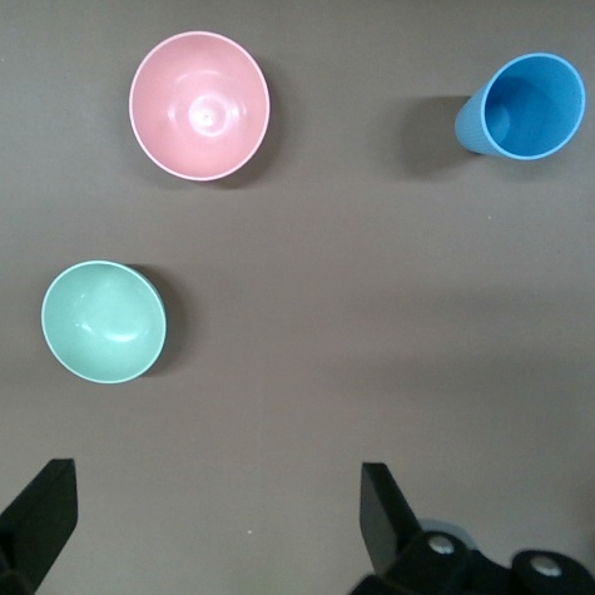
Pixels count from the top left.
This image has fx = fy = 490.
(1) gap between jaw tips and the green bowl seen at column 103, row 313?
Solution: 42.6 centimeters away.
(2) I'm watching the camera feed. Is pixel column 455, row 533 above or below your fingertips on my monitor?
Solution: Pixel column 455, row 533 appears below the fingertips in the picture.
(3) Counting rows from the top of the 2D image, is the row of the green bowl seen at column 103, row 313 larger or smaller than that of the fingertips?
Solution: The row number is smaller for the green bowl seen at column 103, row 313.
